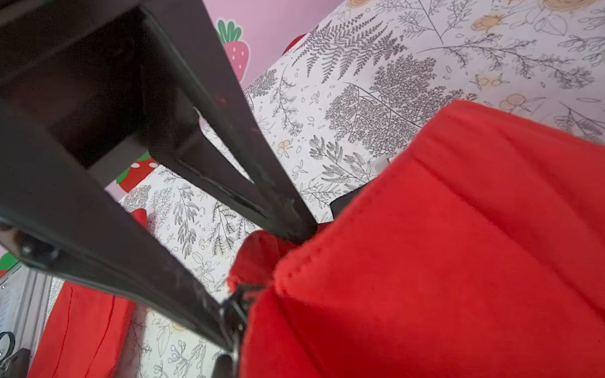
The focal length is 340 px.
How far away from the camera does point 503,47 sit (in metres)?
0.327

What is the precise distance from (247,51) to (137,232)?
20.78 inches

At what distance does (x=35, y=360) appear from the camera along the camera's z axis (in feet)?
1.171

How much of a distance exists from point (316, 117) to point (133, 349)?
0.302m

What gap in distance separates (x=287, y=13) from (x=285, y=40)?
0.131 feet

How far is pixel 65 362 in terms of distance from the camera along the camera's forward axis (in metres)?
0.328

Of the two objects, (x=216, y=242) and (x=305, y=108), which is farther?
(x=305, y=108)

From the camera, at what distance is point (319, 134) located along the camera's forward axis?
371mm

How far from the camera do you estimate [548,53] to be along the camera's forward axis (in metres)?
0.303

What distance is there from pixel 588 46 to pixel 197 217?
369mm

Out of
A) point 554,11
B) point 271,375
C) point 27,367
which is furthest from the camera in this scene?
point 27,367

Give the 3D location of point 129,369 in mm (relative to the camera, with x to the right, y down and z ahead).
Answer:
(-170, 166, 304)

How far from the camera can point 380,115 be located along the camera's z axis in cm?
34.6

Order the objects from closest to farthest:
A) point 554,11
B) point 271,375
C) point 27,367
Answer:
point 271,375 < point 554,11 < point 27,367

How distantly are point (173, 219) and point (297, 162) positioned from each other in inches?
6.92

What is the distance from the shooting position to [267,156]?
0.315 ft

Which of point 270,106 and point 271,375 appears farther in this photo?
point 270,106

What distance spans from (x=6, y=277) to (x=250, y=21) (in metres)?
0.643

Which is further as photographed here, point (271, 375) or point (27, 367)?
point (27, 367)

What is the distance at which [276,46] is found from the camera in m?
0.571

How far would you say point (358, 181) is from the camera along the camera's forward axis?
1.024ft

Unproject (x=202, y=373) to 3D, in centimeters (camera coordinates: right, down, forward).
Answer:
(-8.4, 14.3, 26.8)

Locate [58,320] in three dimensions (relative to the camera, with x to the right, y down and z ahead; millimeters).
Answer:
(-311, 158, 378)
